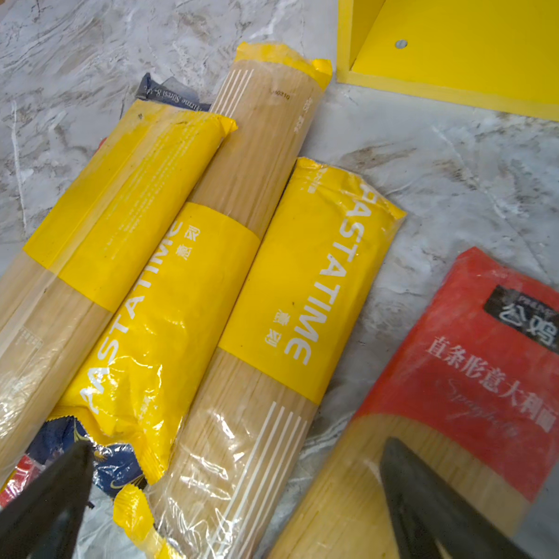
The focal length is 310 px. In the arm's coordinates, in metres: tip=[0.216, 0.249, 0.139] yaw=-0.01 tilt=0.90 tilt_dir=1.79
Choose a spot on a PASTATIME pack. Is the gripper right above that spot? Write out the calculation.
PASTATIME pack: pixel (300, 299)
Where the gripper would land: (281, 439)
Offset right in the image ≈ 0.017 m
Offset up in the image ≈ 0.075 m
Image right, in the arm's axes = (cos(yaw), sin(yaw)) = (cos(-0.01), sin(-0.01)) = (1.000, -0.010)
Image up, in the arm's axes = (-sin(yaw), cos(yaw)) = (0.010, 1.000)
Move = offset right × image right + offset up × image up = 0.017 × (1.000, -0.010) + 0.075 × (0.010, 1.000) = (0.018, 0.075) m
New position = tip + move = (0.216, 0.249) + (0.018, 0.075) = (0.234, 0.324) m
Length of the move = √(0.018² + 0.075²) = 0.077 m
Lined up (within 0.02 m)? 0.077 ≥ 0.02, so no
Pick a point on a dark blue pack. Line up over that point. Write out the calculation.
Dark blue pack: pixel (107, 465)
Where the gripper would land: (281, 439)
Offset right in the image ≈ -0.115 m
Offset up in the image ≈ -0.015 m
Image right, in the arm's axes = (cos(yaw), sin(yaw)) = (cos(-0.01), sin(-0.01)) = (1.000, -0.010)
Image up, in the arm's axes = (-sin(yaw), cos(yaw)) = (0.010, 1.000)
Move = offset right × image right + offset up × image up = -0.115 × (1.000, -0.010) + (-0.015) × (0.010, 1.000) = (-0.115, -0.014) m
New position = tip + move = (0.216, 0.249) + (-0.115, -0.014) = (0.101, 0.235) m
Length of the move = √((-0.115)² + (-0.014)²) = 0.116 m
Lined up before the move (within 0.02 m)? 0.116 ≥ 0.02, so no
